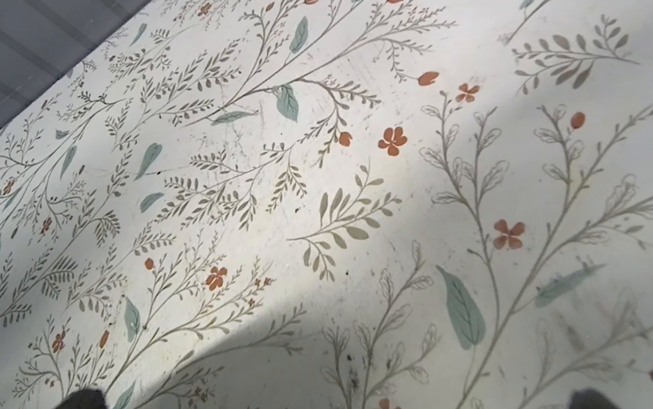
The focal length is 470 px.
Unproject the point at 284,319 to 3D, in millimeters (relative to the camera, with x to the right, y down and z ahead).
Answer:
(-22, 54, 251)

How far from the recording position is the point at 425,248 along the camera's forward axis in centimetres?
22.4

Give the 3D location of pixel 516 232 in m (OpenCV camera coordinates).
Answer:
(0.082, 0.011, 0.205)

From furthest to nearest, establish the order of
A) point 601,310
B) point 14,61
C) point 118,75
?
point 14,61, point 118,75, point 601,310

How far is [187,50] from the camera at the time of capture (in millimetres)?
404

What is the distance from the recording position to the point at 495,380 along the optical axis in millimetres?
189

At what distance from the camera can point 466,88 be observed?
0.798ft

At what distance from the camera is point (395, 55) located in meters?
0.28

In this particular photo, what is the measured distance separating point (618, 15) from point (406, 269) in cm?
15.3

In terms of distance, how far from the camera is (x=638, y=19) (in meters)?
0.21

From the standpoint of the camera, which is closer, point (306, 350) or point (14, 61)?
point (306, 350)

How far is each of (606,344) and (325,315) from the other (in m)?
0.12

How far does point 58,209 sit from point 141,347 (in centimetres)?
18.2

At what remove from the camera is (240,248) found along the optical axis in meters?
0.28

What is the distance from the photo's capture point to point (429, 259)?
221 mm

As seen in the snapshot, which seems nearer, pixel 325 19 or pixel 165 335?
pixel 165 335

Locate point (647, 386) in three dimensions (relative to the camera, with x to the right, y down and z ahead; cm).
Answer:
(10.9, 5.7, 16.4)

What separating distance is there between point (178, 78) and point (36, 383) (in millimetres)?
231

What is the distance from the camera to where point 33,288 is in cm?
38.1

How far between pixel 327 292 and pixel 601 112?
5.92 inches

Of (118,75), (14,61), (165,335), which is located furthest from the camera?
(14,61)

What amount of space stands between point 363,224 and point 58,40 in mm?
479
